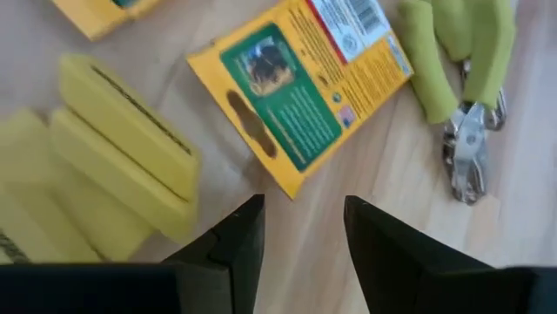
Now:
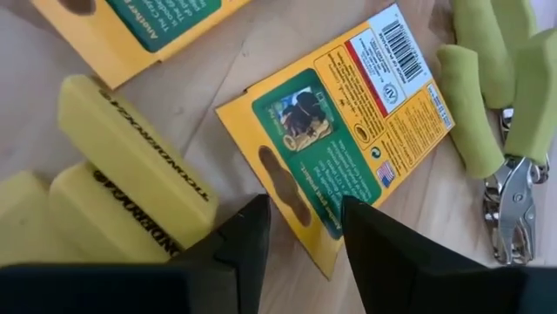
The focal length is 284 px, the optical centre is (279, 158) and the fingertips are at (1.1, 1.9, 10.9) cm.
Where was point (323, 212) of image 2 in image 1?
[288, 148]
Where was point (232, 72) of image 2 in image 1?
[202, 25]
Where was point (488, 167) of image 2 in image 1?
[445, 112]
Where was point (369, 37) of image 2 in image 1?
out of view
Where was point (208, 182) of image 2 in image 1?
[185, 123]
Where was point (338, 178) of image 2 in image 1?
[302, 120]
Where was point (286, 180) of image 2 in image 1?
[254, 120]
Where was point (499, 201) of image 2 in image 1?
[455, 144]
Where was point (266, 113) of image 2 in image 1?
[233, 63]
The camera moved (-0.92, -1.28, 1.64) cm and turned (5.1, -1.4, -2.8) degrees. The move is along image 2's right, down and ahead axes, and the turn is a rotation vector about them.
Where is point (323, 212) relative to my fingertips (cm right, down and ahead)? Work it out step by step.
Match in image 1: (288, 148)
Lens distortion: small
With the camera's turn undone = (288, 148) rotated by (-5.1, 1.4, 2.8) degrees = (295, 174)
Disparity in y = 174 - 212 = -38 px
Pixels from centre = 174 - 158 = 16 px
Depth = (focal length * move down - pixels from centre * move ahead) / disparity = (284 * (-1.28) - 16 * 1.64) / (-38) = (-363.52 - 26.24) / (-38) = -389.76 / (-38) = 10.3 cm
Right of the camera = (x - centre x) * depth / focal length = (323 - 279) * 10.3 / 284 = 1.6 cm
Down from the camera = (y - centre y) * depth / focal length = (212 - 158) * 10.3 / 284 = 2.0 cm
From the fingertips = (right, down, depth) - fingertips = (1.6, 2.0, 10.3) - (1.1, 1.9, 10.9) = (0.5, 0.1, -0.6) cm
If I closed now, would that point be between the fingertips? yes
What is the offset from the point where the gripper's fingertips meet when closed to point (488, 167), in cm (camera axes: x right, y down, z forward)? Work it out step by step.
Match in image 1: (445, 112)
Lens distortion: small
With the camera's turn undone = (445, 112) rotated by (-5.1, 1.4, 2.8) degrees = (454, 145)
Disparity in x = 454 - 488 = -34 px
Pixels from centre = 454 - 279 = 175 px
Depth = (focal length * move right - pixels from centre * move ahead) / disparity = (284 * (-0.92) - 175 * 1.64) / (-34) = (-261.28 - 287) / (-34) = -548.28 / (-34) = 16.1 cm
Right of the camera: about 12.0 cm
Down from the camera: about 0.5 cm
From the fingertips = (right, down, depth) - fingertips = (12.0, 0.5, 16.1) - (1.1, 1.9, 10.9) = (10.9, -1.4, 5.2) cm
If I closed now, would that point be between the fingertips? no
